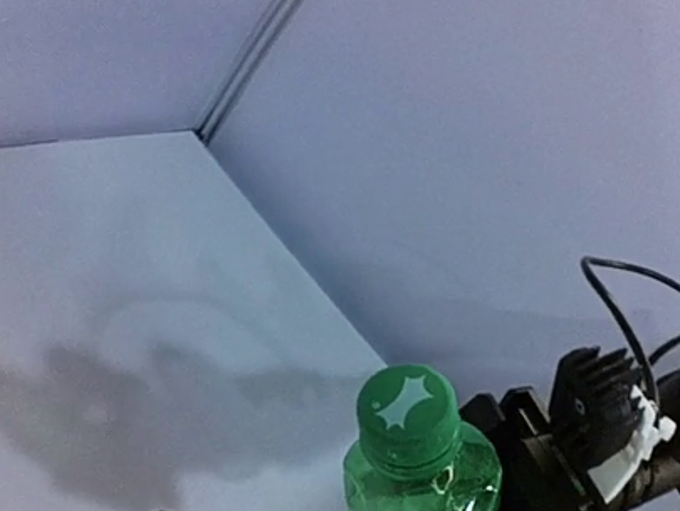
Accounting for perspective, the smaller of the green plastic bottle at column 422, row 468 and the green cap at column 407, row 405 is the green cap.
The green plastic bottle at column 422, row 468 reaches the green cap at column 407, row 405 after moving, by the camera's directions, 4mm left, 21mm up and 6mm back.
